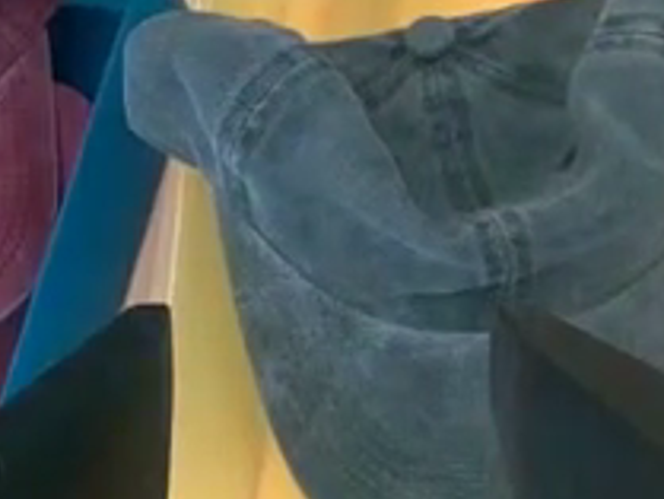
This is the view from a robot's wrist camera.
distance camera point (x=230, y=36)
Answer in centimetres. The depth is 28.6 cm.
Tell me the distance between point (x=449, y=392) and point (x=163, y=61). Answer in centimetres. ~12.3 cm
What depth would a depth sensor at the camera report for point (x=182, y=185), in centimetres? Depth: 40.3 cm.
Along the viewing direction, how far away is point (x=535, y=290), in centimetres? The camera is 26.2 cm from point (x=535, y=290).
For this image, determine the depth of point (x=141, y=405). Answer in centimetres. Its depth is about 8.6 cm.
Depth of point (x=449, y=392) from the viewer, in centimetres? I'd estimate 27.4 cm.
